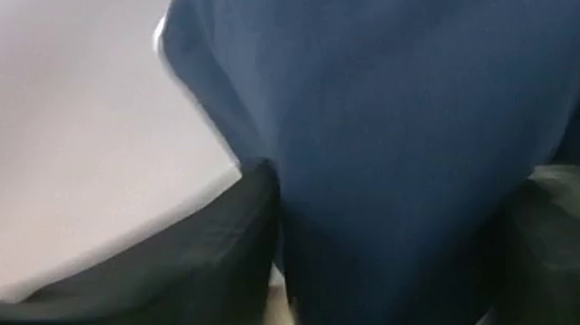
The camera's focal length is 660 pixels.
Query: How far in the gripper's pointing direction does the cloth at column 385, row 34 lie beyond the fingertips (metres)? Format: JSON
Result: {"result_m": 0.011}
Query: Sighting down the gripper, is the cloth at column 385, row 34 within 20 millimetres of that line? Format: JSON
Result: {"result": false}
